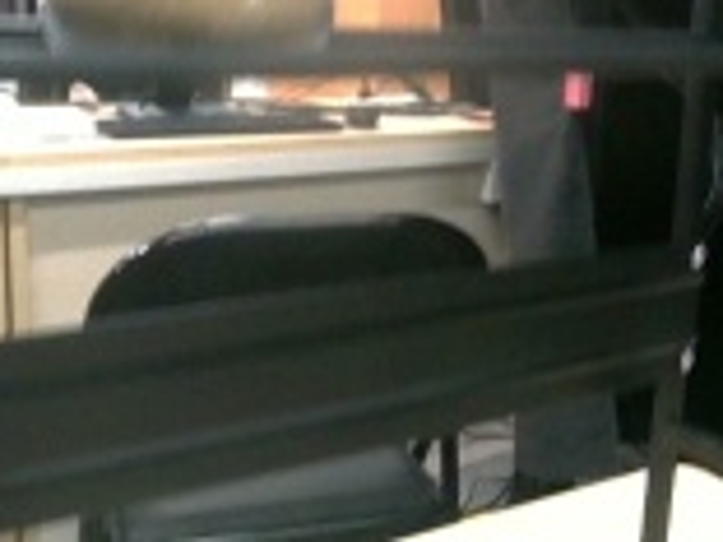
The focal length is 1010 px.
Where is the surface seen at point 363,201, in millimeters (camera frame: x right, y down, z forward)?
(3, -128, 1832)

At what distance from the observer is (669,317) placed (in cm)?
44.7

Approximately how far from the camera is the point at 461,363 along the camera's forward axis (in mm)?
380

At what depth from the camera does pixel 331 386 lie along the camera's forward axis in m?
0.349

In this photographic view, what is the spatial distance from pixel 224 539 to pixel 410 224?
0.397 metres

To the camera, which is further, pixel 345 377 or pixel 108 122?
pixel 108 122

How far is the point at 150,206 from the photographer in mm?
1623

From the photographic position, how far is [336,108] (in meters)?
2.043

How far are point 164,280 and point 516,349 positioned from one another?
2.118ft

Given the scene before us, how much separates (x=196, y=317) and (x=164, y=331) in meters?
0.012

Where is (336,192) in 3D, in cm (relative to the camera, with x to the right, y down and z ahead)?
(-4.6, -14.2, 179.6)

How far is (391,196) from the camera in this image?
1864mm

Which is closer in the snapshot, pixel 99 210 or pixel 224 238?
pixel 224 238

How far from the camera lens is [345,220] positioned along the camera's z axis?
1.044 metres

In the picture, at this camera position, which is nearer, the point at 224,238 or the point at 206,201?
the point at 224,238

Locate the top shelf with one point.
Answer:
(479, 53)

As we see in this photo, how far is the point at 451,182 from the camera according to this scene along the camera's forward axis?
1.938m

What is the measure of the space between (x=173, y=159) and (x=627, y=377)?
1.257 meters
